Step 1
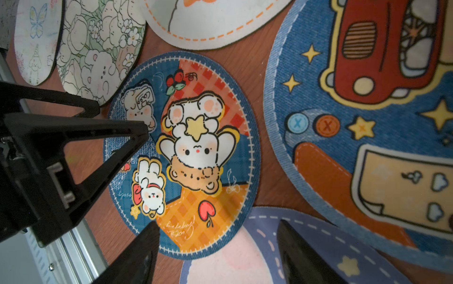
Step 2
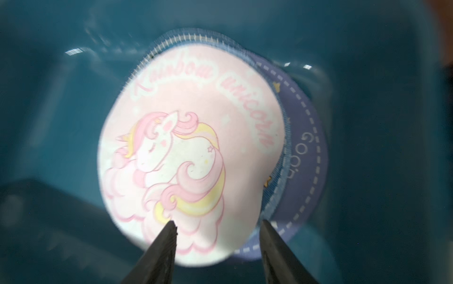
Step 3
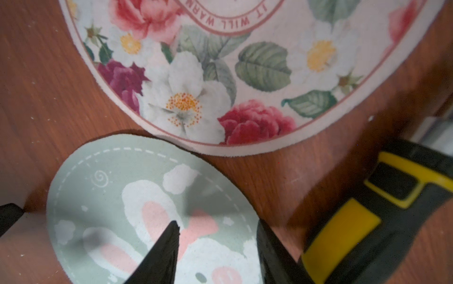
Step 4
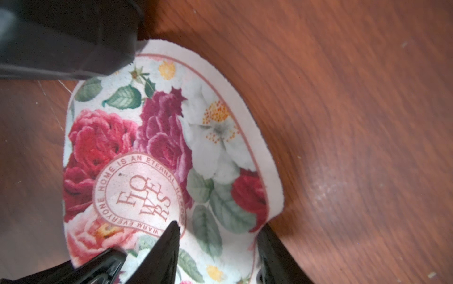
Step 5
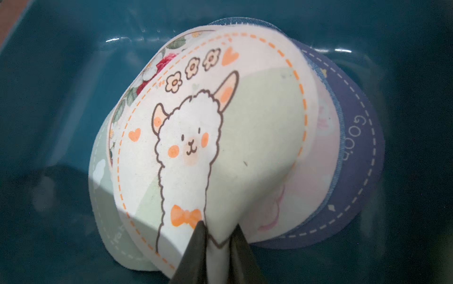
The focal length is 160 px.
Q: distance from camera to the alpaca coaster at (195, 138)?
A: 112 millimetres
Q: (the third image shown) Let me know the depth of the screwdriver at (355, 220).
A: 70 millimetres
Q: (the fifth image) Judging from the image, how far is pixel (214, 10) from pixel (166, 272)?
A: 217 millimetres
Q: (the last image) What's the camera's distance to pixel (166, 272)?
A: 110 millimetres
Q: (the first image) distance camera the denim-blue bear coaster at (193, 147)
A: 136 millimetres
